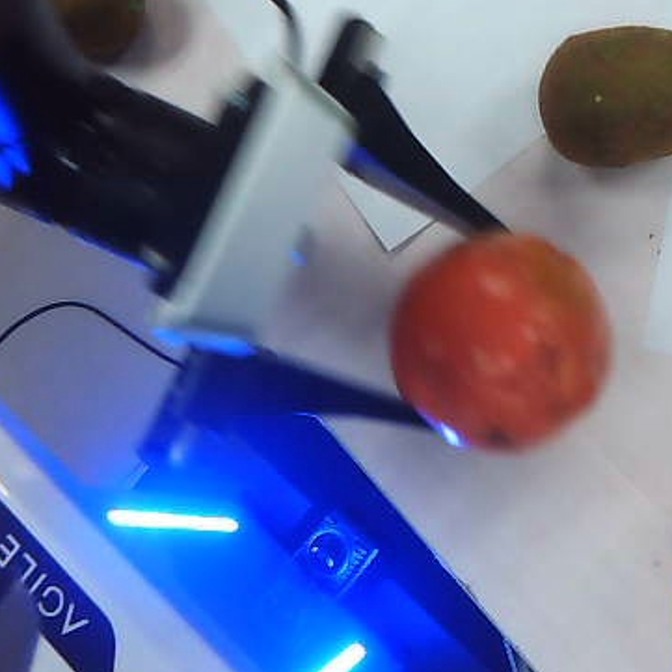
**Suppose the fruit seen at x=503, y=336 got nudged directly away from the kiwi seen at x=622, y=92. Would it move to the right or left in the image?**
Left.

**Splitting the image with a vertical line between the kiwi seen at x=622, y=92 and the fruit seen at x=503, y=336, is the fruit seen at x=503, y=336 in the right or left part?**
Left.

